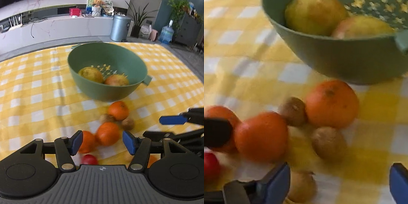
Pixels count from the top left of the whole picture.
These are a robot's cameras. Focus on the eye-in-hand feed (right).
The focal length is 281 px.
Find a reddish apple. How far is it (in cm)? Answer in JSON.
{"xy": [362, 26], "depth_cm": 23.0}
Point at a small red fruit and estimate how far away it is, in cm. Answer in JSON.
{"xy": [205, 166], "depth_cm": 21.4}
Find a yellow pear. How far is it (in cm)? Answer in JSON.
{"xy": [313, 11], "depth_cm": 25.5}
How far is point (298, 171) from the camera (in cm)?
20.3
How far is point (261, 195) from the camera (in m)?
0.092
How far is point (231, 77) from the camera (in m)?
0.303
